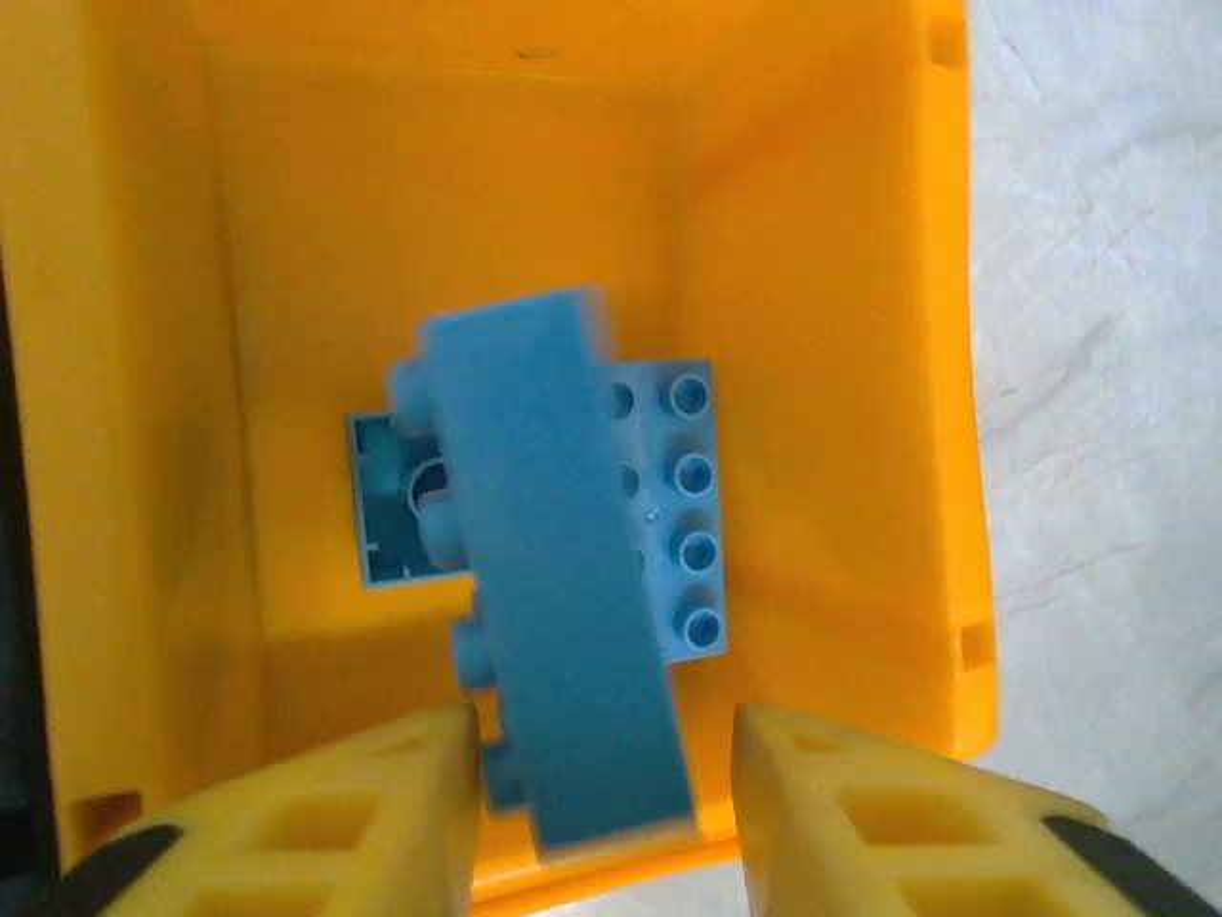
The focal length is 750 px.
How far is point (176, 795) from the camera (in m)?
0.081
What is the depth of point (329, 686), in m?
0.154
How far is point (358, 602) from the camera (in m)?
0.155
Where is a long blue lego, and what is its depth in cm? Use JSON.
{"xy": [506, 381], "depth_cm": 7.7}
